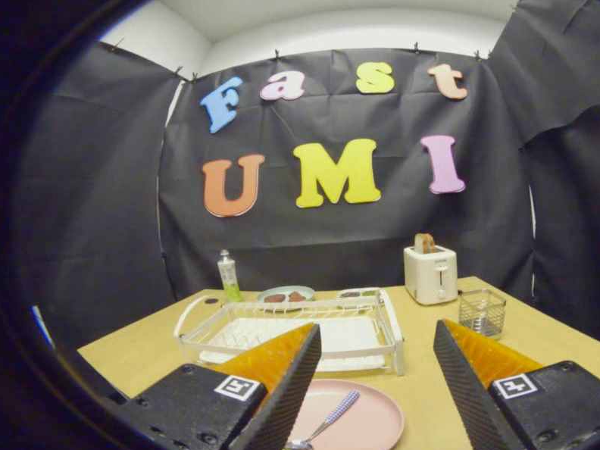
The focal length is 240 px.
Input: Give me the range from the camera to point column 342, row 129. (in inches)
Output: 38.7 in
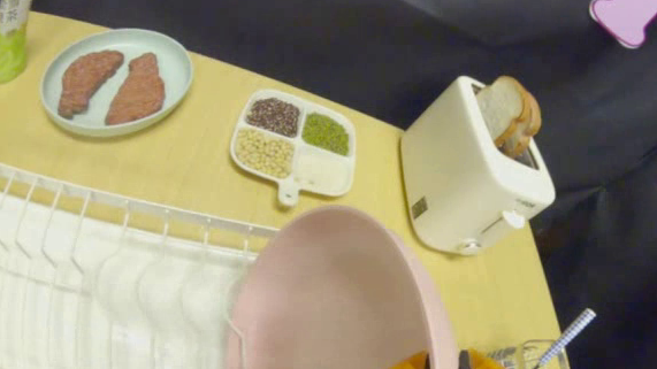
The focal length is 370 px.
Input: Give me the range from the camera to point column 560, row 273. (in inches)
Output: 33.3 in
